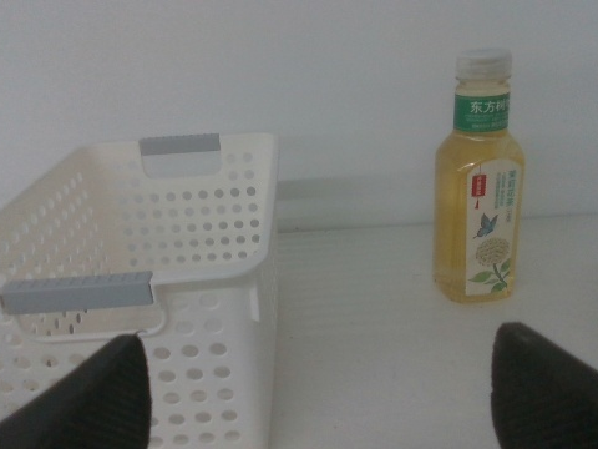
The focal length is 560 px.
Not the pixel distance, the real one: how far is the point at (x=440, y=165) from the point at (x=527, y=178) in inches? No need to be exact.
8 inches

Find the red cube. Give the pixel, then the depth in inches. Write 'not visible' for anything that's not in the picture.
not visible

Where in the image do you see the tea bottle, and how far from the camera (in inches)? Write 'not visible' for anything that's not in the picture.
(x=480, y=187), 17 inches

